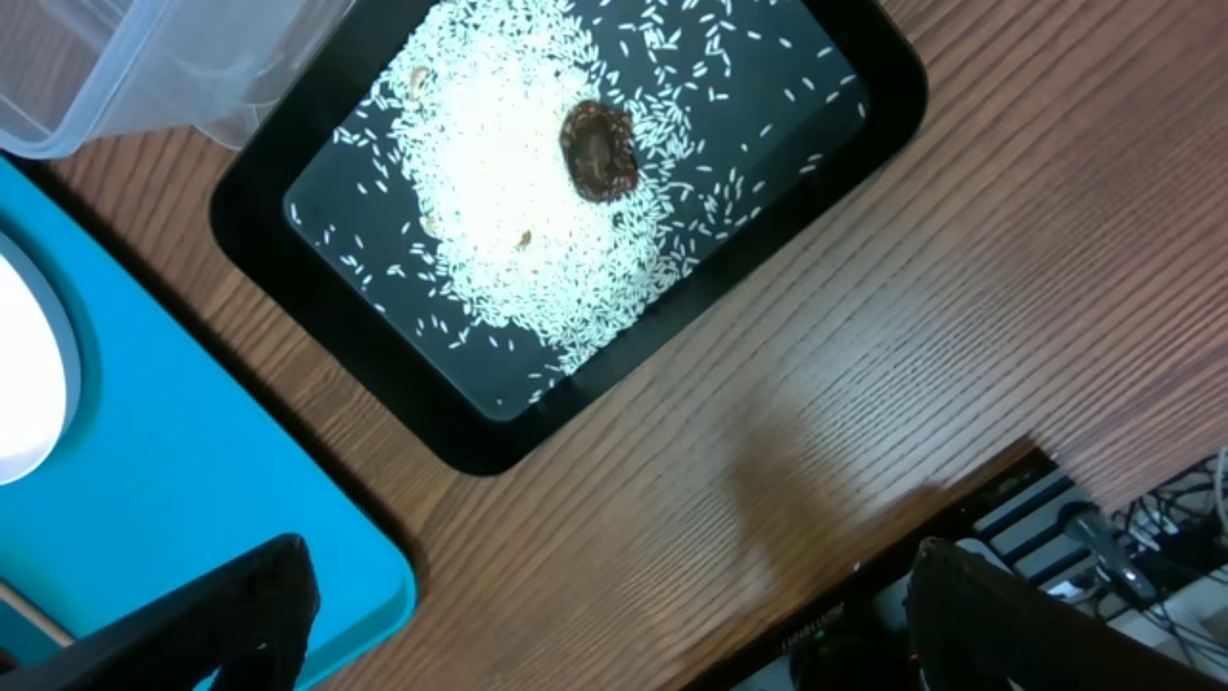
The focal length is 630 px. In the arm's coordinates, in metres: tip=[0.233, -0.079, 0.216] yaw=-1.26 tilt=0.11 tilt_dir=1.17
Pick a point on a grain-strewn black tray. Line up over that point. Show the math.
Grain-strewn black tray: pixel (467, 394)
Where the gripper would land: (651, 255)
Offset right in the image ≈ -0.099 m
Offset up in the image ≈ -0.080 m
Image right, in the arm's axes = (cos(yaw), sin(yaw)) = (cos(-1.26), sin(-1.26)) = (0.306, -0.952)
Image up, in the arm's axes = (-sin(yaw), cos(yaw)) = (0.952, 0.306)
Move = offset right · image right + offset up · image up = -0.099 · (0.306, -0.952) + (-0.080) · (0.952, 0.306) = (-0.106, 0.070) m
Target = tip + move = (0.233, -0.079) + (-0.106, 0.070) = (0.127, -0.009) m
Distance to move = √((-0.106)² + 0.070²) = 0.127 m
Already lined up (within 0.02 m)? 0.127 ≥ 0.02, so no
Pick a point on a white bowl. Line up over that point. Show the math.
White bowl: pixel (41, 361)
Where the gripper would land: (651, 255)
Offset right in the image ≈ -0.347 m
Offset up in the image ≈ -0.068 m
Image right, in the arm's axes = (cos(yaw), sin(yaw)) = (cos(-1.26), sin(-1.26)) = (0.306, -0.952)
Image up, in the arm's axes = (-sin(yaw), cos(yaw)) = (0.952, 0.306)
Move = offset right · image right + offset up · image up = -0.347 · (0.306, -0.952) + (-0.068) · (0.952, 0.306) = (-0.171, 0.310) m
Target = tip + move = (0.233, -0.079) + (-0.171, 0.310) = (0.062, 0.231) m
Distance to move = √((-0.171)² + 0.310²) = 0.354 m
Already lined up (within 0.02 m)? 0.354 ≥ 0.02, so no
